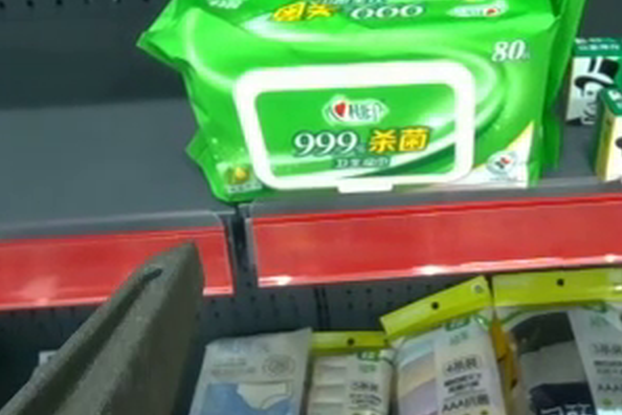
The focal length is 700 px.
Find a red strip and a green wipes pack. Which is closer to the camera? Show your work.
Red strip: pixel (47, 271), depth ≈ 38.4 cm
Green wipes pack: pixel (373, 86), depth ≈ 32.5 cm
Comparison: 32.5 < 38.4
Closer to the camera: green wipes pack
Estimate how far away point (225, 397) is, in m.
0.746
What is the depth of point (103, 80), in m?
0.510
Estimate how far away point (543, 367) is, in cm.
73.2
